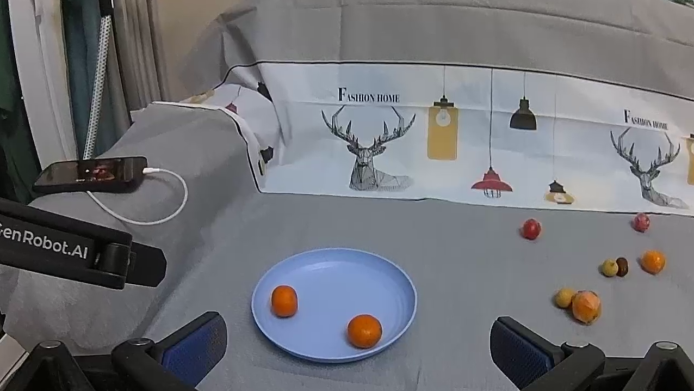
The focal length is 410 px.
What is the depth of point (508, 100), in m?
0.748
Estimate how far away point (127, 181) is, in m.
0.436
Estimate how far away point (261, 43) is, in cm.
78.7
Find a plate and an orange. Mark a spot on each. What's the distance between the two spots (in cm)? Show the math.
Plate: at (336, 283), depth ≈ 52.3 cm
Orange: at (364, 329), depth ≈ 42.6 cm
Offset across the image ≈ 4.9 cm
Depth offset = 52.3 − 42.6 = 9.7 cm
Distance = √(offset across the image² + depth offset²) = √(4.9² + 9.7²) = 10.9 cm
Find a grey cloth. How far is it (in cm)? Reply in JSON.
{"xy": [219, 268], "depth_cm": 56.2}
